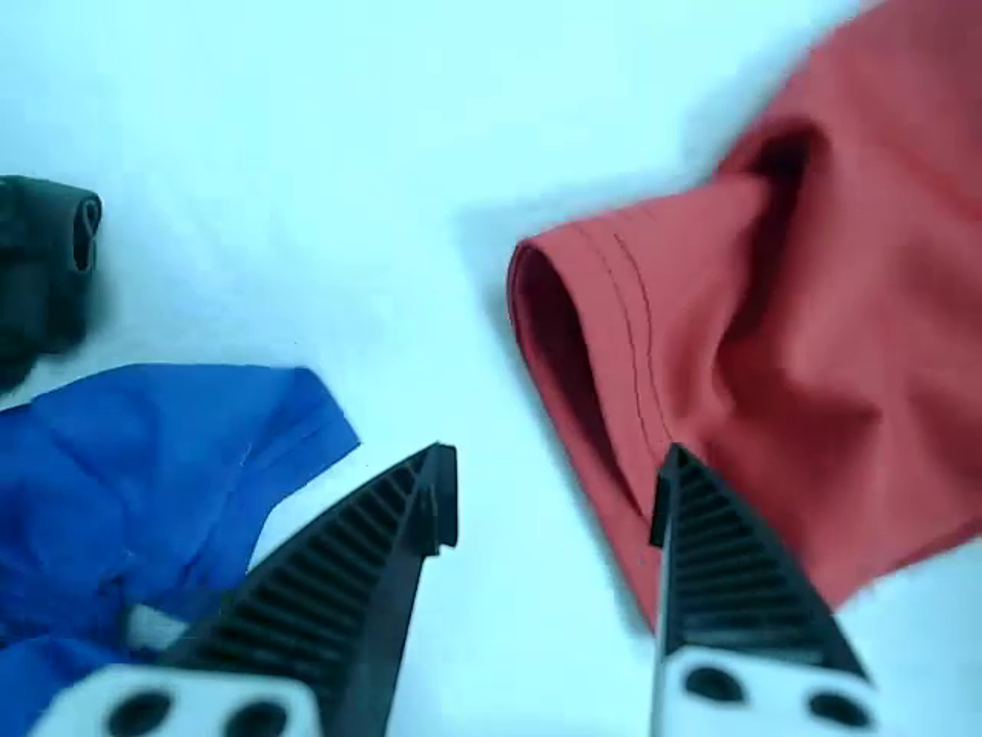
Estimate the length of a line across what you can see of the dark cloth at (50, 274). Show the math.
Real span: about 5.2 cm
Endpoints: (50, 181), (50, 353)
Span in the image = 353 - 181 = 172 px
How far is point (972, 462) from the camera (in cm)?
20.0
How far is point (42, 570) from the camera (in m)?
0.197
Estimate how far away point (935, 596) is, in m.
0.215
